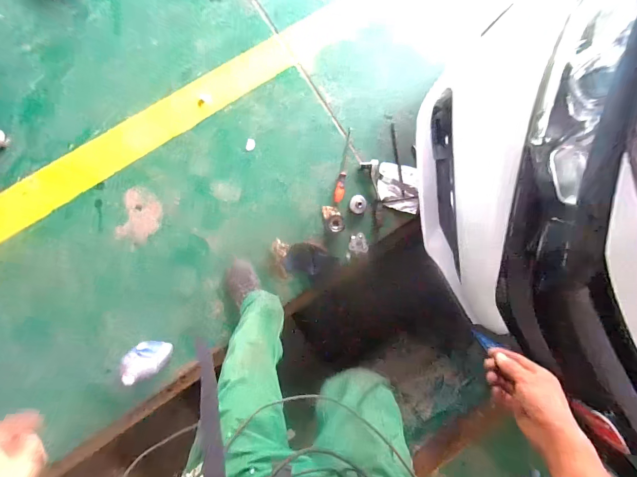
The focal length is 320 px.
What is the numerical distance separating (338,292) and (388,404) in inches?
20.58

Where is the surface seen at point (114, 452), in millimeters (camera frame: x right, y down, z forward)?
(-779, 816, 1217)

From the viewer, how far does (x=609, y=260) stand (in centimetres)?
56.3

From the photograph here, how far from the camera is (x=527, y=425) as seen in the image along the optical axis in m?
0.447

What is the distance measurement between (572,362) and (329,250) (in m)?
0.743

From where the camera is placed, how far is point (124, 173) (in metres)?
1.102

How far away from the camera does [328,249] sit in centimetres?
118.6

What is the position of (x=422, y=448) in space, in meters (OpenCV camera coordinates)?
(0.460, 0.926, 1.405)

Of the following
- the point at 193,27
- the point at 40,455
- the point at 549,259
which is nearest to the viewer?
the point at 40,455

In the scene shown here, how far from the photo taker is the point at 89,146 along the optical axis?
1.068 metres

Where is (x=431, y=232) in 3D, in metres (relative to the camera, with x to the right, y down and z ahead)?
(0.356, -0.019, 1.009)

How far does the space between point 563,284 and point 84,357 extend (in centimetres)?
145.7

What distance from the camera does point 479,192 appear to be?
0.753m

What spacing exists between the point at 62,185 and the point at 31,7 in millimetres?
638

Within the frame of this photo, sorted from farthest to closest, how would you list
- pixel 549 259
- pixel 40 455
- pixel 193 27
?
pixel 193 27
pixel 549 259
pixel 40 455

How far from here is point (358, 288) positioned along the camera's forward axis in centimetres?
120.2

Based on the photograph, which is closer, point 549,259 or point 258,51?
point 549,259

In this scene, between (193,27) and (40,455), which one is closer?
(40,455)

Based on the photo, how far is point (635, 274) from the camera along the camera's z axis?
0.547m

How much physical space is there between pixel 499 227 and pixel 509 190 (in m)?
0.083

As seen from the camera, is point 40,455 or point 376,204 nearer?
point 40,455

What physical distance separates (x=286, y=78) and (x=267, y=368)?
0.979 meters

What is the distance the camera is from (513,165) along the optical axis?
0.685m
